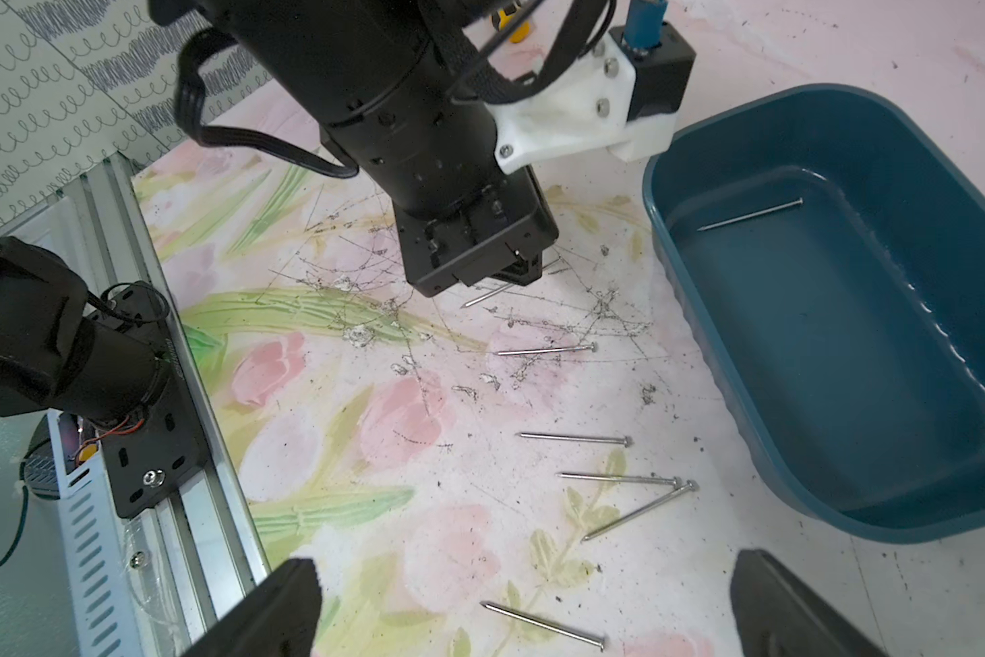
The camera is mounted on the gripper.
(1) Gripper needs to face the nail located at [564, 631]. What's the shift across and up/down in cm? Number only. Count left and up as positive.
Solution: (-2.4, -17.8)
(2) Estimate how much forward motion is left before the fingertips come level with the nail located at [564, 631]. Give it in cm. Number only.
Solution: 9.7
